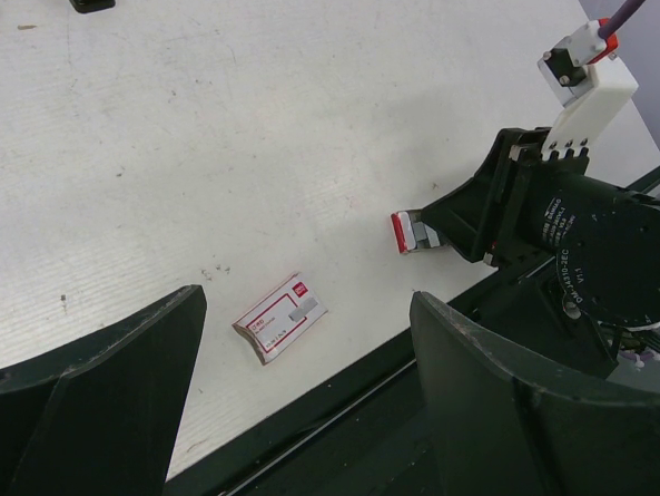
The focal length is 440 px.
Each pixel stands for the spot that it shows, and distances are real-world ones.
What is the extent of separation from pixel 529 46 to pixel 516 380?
0.62 metres

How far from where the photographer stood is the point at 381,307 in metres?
0.39

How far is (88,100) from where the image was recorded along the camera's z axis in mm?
327

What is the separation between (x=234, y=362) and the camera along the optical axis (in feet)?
1.07

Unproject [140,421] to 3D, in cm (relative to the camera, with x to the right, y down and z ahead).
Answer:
(-4.4, 4.0, 10.0)

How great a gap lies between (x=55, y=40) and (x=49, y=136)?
8.0 centimetres

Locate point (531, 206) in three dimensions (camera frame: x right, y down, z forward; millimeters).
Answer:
(134, -27, 293)

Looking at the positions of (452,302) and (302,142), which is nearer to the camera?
(302,142)

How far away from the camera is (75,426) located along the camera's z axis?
73 millimetres

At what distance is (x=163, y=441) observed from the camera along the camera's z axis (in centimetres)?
11.3

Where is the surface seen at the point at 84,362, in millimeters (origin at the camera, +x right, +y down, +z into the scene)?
(-47, 22, 82)

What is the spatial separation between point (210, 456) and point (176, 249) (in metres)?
0.15

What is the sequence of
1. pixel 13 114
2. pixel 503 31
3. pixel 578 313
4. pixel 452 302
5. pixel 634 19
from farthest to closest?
pixel 634 19 > pixel 503 31 > pixel 578 313 > pixel 452 302 > pixel 13 114

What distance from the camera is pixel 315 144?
40.1 cm

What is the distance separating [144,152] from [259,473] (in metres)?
0.26

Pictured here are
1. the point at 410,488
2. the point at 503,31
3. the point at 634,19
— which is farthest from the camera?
the point at 634,19

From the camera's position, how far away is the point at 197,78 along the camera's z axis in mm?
368

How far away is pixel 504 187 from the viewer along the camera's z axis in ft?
0.98

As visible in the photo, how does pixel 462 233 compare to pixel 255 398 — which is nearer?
pixel 255 398

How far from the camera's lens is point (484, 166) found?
0.32 meters

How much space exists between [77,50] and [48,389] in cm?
35.3

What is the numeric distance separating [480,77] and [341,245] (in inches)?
11.41

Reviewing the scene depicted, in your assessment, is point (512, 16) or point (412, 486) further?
point (512, 16)
